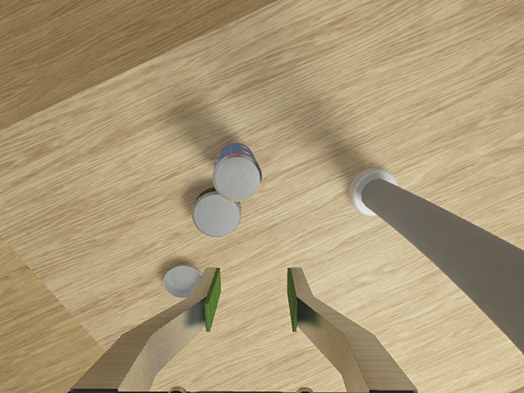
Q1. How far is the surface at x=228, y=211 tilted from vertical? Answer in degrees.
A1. 90

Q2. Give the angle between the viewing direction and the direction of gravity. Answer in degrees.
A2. 20

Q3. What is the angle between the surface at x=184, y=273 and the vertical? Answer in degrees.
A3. 90

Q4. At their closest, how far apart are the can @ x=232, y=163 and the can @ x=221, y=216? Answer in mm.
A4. 18

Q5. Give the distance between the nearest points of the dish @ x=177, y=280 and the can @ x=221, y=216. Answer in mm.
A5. 79

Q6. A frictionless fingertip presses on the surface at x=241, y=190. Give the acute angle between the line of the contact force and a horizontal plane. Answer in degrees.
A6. 90

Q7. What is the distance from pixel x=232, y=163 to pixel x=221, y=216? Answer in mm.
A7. 142

